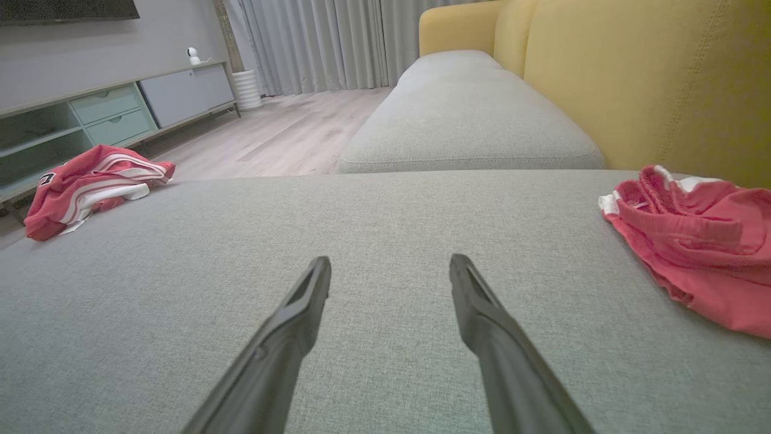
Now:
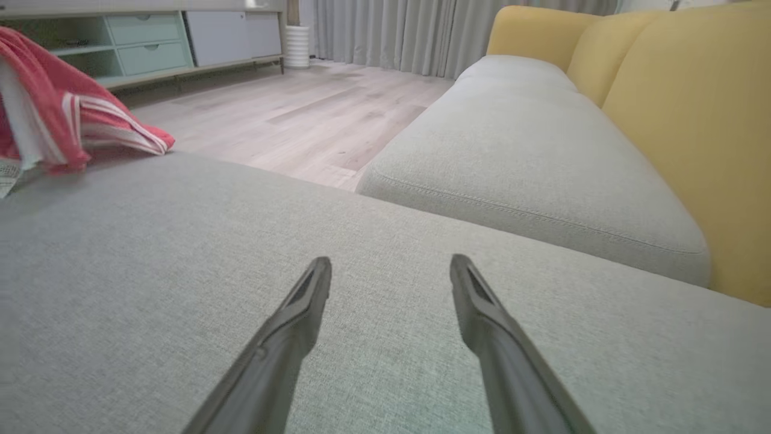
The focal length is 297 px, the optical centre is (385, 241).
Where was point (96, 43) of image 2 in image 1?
[64, 127]
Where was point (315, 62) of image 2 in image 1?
[267, 100]
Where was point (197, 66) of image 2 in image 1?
[160, 128]
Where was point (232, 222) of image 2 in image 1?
[255, 199]
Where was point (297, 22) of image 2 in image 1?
[242, 67]
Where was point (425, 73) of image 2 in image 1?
[371, 86]
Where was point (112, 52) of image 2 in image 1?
[81, 132]
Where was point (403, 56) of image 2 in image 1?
[347, 76]
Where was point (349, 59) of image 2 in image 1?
[298, 90]
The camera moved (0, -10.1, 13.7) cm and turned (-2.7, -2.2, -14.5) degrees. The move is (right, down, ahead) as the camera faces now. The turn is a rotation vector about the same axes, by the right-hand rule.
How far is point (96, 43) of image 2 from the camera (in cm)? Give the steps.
Same point in image 1: (64, 127)
Lens distortion: too large to triangulate
Estimated depth ≈ 149.8 cm
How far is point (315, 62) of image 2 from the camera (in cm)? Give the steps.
Same point in image 1: (267, 100)
Lens distortion: small
Without the rotation = (267, 100) rotated by (2.7, 2.2, 14.5) degrees = (318, 60)
Shift in x = 318 - 315 = 3 px, too small to triangulate
Estimated depth ≈ 347.1 cm
